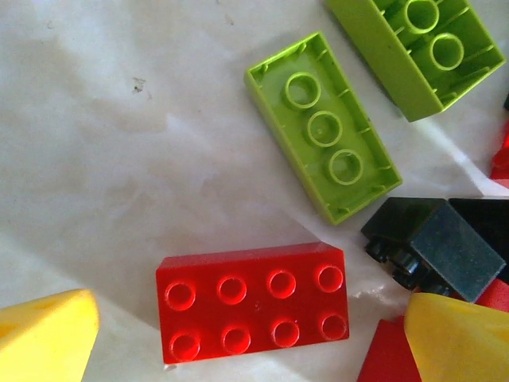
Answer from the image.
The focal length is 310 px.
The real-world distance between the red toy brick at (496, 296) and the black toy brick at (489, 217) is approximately 2.8 cm.
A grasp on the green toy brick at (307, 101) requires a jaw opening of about 3.2 cm.
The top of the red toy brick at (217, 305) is 2.3 cm above the tabletop.
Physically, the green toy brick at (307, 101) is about 6.2 cm in length.
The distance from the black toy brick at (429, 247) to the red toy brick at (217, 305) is 7.0 cm.
